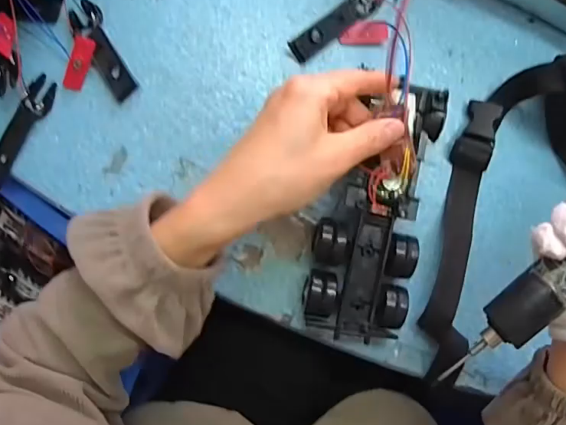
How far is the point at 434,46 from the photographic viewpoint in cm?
36.0

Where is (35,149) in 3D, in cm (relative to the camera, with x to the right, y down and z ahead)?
(-19.6, -4.1, 33.0)

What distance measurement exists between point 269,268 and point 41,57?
0.245 meters

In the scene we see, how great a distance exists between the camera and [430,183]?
360 mm

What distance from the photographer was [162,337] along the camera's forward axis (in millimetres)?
265

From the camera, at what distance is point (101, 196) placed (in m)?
0.337

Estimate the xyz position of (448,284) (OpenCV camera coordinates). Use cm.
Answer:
(11.7, 5.4, 32.5)

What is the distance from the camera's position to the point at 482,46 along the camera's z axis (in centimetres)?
36.3

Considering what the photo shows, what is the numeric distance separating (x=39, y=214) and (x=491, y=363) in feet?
1.261

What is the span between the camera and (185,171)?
0.343m

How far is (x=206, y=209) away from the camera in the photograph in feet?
0.801

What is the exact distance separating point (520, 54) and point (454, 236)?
0.595ft

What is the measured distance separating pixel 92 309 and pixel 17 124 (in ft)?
0.545

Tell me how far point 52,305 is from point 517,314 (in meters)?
0.269

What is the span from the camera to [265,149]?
0.245 m

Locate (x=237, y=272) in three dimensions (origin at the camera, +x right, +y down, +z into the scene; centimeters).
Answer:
(-3.4, 4.3, 34.3)

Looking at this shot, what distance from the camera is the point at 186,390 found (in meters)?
0.411
